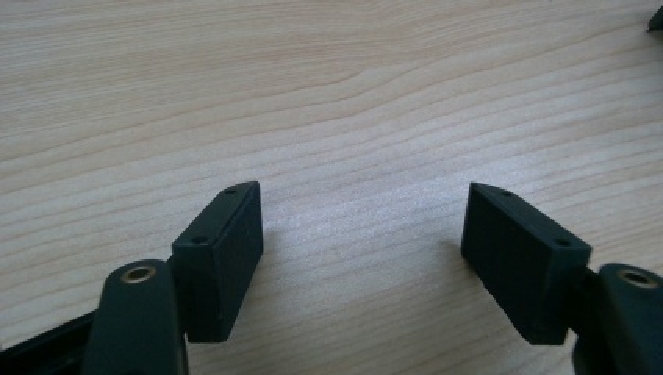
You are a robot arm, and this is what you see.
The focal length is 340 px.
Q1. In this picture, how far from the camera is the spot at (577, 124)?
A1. 13.2cm

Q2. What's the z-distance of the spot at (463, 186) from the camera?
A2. 11.9cm

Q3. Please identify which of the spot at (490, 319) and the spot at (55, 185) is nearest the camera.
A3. the spot at (490, 319)

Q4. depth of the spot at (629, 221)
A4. 11.3cm

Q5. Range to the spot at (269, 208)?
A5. 11.6cm

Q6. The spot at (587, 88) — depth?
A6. 14.1cm

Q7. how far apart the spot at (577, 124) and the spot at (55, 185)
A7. 19.6cm

